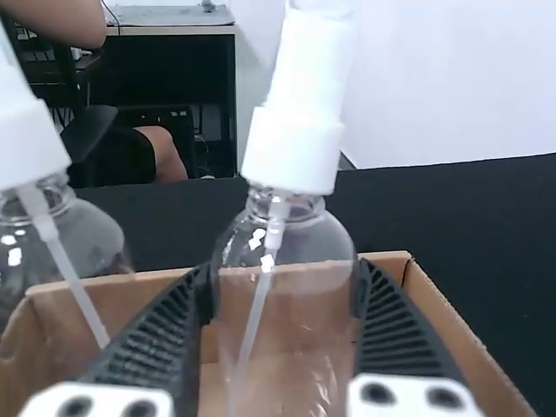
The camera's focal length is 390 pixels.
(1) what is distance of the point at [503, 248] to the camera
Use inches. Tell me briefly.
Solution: Approximately 10.5 inches.
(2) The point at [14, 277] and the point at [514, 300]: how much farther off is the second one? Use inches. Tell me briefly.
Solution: My estimate is 4.9 inches.
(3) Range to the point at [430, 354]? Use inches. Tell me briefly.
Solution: I'd say 3.5 inches.
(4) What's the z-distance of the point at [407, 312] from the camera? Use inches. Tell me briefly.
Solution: About 4.0 inches from the camera.
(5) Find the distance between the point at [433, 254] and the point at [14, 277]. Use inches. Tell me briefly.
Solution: I'd say 9.3 inches.
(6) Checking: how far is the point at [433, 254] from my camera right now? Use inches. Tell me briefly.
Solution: Roughly 10.4 inches.
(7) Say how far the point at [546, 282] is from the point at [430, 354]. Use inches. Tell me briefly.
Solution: Approximately 7.9 inches.
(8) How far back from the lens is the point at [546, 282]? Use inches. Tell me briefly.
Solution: The camera is 9.5 inches from the point at [546, 282].
